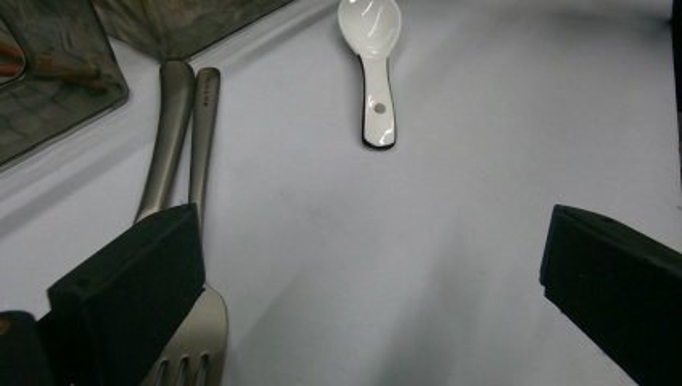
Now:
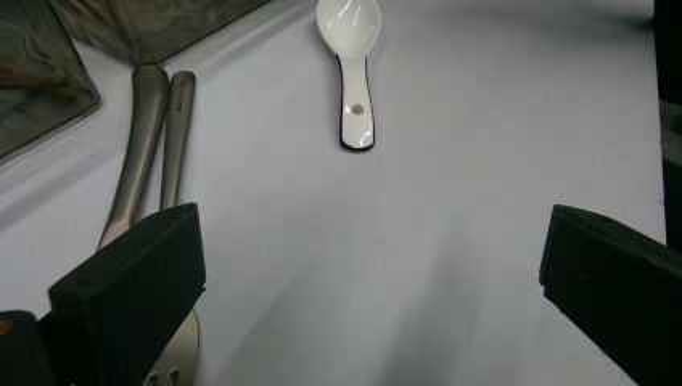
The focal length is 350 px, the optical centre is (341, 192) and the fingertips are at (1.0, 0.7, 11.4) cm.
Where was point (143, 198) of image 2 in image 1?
[172, 188]
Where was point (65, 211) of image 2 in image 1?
[97, 198]
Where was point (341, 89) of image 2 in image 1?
[364, 88]
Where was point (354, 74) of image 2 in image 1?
[376, 74]
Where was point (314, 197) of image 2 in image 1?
[337, 192]
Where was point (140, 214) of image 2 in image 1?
[169, 204]
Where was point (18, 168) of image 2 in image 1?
[52, 156]
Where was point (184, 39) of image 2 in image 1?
[209, 36]
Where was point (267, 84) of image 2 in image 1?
[290, 82]
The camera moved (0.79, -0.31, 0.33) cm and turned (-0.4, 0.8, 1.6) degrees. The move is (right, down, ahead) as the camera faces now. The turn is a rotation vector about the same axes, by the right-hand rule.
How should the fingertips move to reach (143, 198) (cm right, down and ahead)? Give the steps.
In image 1: (172, 188)
Lens distortion: small
With the camera's turn undone = (172, 188) rotated by (0.4, -0.8, -1.6) degrees = (166, 190)
Disparity in x = 166 − 143 = 23 px
Pixels from centre = 166 − 341 = -175 px
Depth = (focal length × move right − pixels from centre × move ahead) / disparity = (350 × 0.79 − (-175) × 0.33) / 23 = (276.5 − (-57.75)) / 23 = 334.25 / 23 = 14.5 cm
Right of the camera = (x − centre x) × depth / focal length = (143 − 341) × 14.5 / 350 = -8.2 cm
Down from the camera = (y − centre y) × depth / focal length = (198 − 192) × 14.5 / 350 = 0.2 cm
From the fingertips = (right, down, depth) − fingertips = (-8.2, 0.2, 14.5) − (1.0, 0.7, 11.4) = (-9.2, -0.5, 3.1) cm
Between the fingers? no
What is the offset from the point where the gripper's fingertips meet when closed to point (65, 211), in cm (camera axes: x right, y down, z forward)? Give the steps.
In image 1: (97, 198)
Lens distortion: small
With the camera's turn undone = (97, 198) rotated by (0.4, -0.8, -1.6) degrees = (90, 203)
Disparity in x = 90 − 65 = 25 px
Pixels from centre = 90 − 341 = -251 px
Depth = (focal length × move right − pixels from centre × move ahead) / disparity = (350 × 0.79 − (-251) × 0.33) / 25 = (276.5 − (-82.83)) / 25 = 359.33 / 25 = 14.4 cm
Right of the camera = (x − centre x) × depth / focal length = (65 − 341) × 14.4 / 350 = -11.4 cm
Down from the camera = (y − centre y) × depth / focal length = (211 − 192) × 14.4 / 350 = 0.8 cm
From the fingertips = (right, down, depth) − fingertips = (-11.4, 0.8, 14.4) − (1.0, 0.7, 11.4) = (-12.4, 0.1, 3.0) cm
Between the fingers? no
